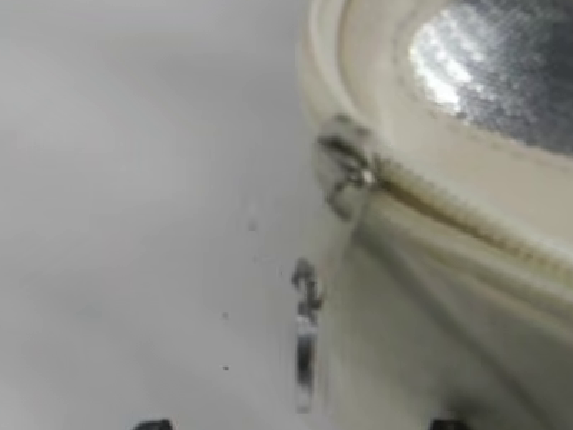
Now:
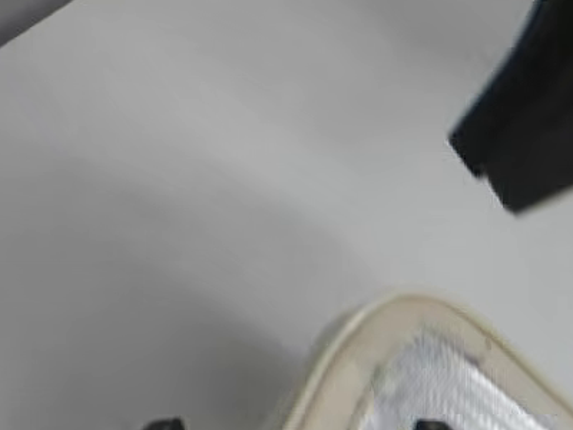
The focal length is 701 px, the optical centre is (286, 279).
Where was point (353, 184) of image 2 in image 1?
out of view
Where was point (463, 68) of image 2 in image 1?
out of view
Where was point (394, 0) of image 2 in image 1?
out of view
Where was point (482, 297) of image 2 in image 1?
out of view
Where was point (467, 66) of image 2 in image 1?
out of view
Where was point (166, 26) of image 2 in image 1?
out of view
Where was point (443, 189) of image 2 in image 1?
out of view
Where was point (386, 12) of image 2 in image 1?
out of view
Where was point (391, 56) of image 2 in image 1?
out of view
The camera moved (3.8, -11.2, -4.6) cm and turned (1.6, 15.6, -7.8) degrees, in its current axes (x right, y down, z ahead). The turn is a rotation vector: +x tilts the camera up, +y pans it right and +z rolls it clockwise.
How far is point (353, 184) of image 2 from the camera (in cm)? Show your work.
In image 1: out of view, so can't triangulate
Depth ≈ 33.6 cm
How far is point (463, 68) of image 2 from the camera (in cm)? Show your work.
In image 1: out of view, so can't triangulate
Depth ≈ 39.1 cm
